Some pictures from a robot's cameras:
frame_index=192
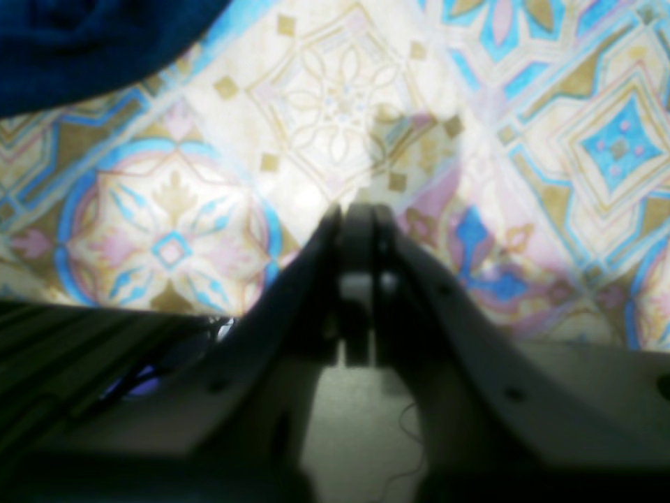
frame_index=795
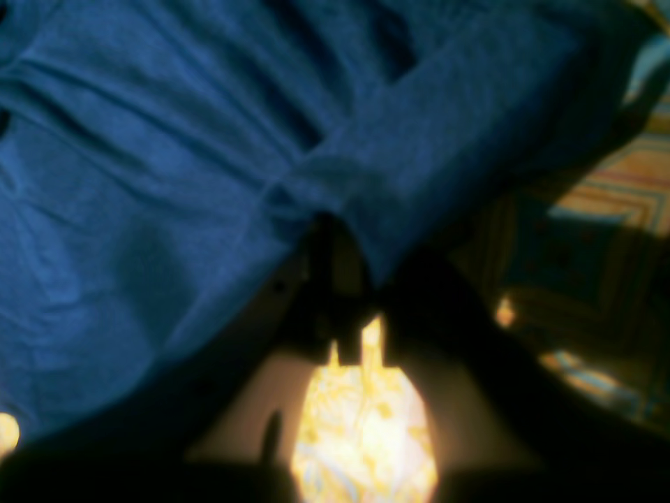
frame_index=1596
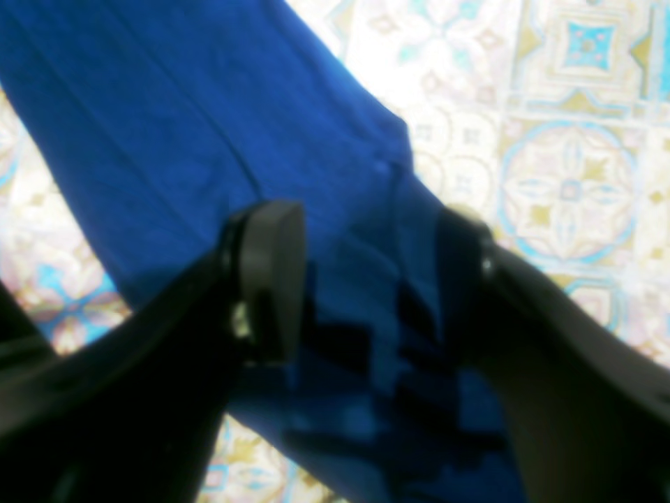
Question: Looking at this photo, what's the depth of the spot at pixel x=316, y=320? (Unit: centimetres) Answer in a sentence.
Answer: The distance from the camera to the spot at pixel x=316, y=320 is 19.6 centimetres.

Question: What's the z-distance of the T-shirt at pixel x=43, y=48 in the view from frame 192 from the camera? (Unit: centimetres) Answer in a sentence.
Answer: The T-shirt at pixel x=43, y=48 in the view from frame 192 has a depth from the camera of 14.9 centimetres.

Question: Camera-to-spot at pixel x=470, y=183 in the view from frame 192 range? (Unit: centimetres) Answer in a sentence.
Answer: The depth at the spot at pixel x=470, y=183 in the view from frame 192 is 16.1 centimetres.

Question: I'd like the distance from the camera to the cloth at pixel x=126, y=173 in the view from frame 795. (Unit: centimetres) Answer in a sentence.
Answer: The camera is separated from the cloth at pixel x=126, y=173 in the view from frame 795 by 20.7 centimetres.

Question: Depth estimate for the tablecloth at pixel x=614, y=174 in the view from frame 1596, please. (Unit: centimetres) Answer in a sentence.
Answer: The distance from the camera to the tablecloth at pixel x=614, y=174 in the view from frame 1596 comes out to 21.6 centimetres.

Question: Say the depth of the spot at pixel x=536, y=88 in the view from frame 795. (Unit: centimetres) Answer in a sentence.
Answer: The spot at pixel x=536, y=88 in the view from frame 795 has a depth from the camera of 8.3 centimetres.

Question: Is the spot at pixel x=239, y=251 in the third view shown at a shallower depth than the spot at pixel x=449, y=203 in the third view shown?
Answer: Yes

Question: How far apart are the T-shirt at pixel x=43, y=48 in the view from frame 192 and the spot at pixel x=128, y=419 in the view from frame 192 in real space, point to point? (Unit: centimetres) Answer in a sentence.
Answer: The 3D distance between the T-shirt at pixel x=43, y=48 in the view from frame 192 and the spot at pixel x=128, y=419 in the view from frame 192 comes to 15.9 centimetres.

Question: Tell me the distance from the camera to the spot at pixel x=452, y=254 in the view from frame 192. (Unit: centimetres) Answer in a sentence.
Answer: Relative to the camera, the spot at pixel x=452, y=254 in the view from frame 192 sits at a depth of 16.5 centimetres.

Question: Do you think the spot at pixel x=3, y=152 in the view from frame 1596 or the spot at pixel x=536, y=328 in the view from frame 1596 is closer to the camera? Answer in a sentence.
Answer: Looking at the spot at pixel x=3, y=152 in the view from frame 1596 and the spot at pixel x=536, y=328 in the view from frame 1596, what sits nearer the lens is the spot at pixel x=536, y=328 in the view from frame 1596.

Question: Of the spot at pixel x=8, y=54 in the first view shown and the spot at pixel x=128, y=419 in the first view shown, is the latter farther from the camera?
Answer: No

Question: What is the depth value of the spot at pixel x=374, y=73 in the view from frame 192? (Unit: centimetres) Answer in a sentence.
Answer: The depth of the spot at pixel x=374, y=73 in the view from frame 192 is 15.4 centimetres.

